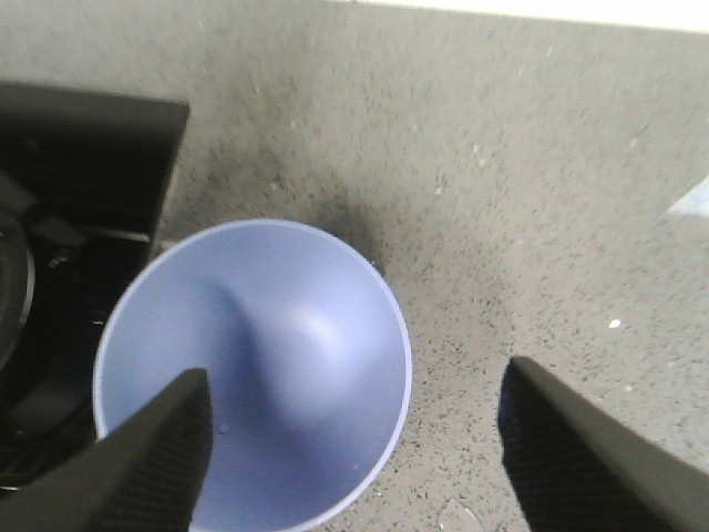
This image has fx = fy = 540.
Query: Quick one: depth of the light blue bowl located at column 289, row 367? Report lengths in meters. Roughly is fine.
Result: 0.32
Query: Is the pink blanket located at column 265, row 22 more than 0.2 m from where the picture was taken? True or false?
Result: no pink blanket in this image
